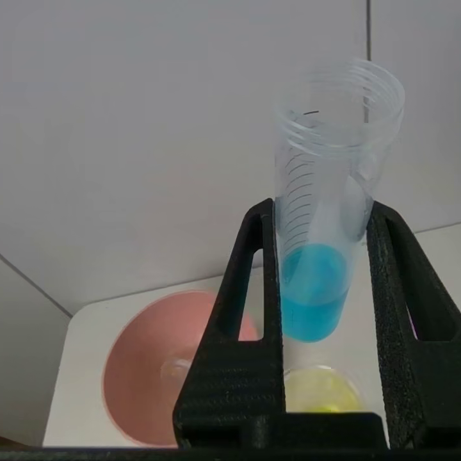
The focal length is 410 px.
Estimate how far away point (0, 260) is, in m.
0.44
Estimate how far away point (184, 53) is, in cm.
30.6
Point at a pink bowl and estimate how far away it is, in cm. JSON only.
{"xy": [157, 340], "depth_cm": 43.9}
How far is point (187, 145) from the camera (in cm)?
36.9
